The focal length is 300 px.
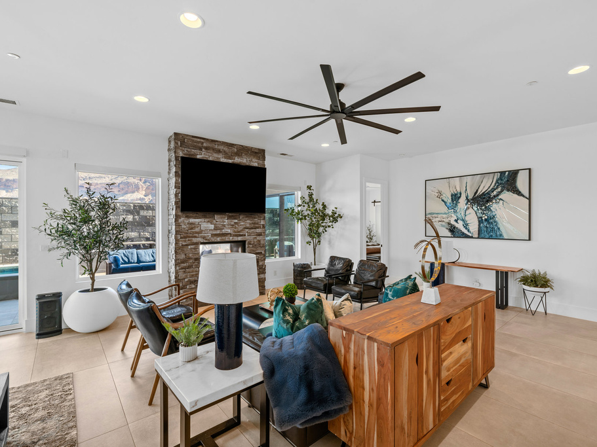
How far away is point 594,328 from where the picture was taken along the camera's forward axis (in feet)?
12.3

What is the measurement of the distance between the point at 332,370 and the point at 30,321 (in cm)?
438

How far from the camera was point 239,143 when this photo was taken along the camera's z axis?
17.7 ft

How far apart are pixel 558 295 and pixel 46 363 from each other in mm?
6637

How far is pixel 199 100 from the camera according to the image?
11.4 feet

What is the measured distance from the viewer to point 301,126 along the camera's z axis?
4.40 m

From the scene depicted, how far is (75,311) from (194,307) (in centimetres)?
171

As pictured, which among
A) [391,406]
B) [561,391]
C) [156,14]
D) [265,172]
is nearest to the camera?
[391,406]

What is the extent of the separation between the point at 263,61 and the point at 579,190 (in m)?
4.74

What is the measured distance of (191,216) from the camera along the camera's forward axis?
493 centimetres

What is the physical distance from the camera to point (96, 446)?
77.0 inches

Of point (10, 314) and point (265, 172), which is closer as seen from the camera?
point (10, 314)

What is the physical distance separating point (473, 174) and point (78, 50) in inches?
224

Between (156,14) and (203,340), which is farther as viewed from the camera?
(203,340)

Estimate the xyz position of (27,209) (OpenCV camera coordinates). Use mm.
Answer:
(-3530, -188, 3986)

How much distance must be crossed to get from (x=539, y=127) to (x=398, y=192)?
2668mm

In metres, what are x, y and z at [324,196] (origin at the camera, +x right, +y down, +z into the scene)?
(0.61, -0.63, 6.91)

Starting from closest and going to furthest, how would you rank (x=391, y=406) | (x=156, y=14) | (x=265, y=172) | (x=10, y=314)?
(x=391, y=406)
(x=156, y=14)
(x=10, y=314)
(x=265, y=172)

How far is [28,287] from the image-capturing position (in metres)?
4.00

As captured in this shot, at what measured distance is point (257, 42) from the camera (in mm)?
2351

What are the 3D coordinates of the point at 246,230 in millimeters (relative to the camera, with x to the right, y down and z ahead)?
(-959, 123, 5578)

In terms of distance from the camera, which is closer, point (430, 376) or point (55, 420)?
point (430, 376)

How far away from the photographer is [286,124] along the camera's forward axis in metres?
4.27
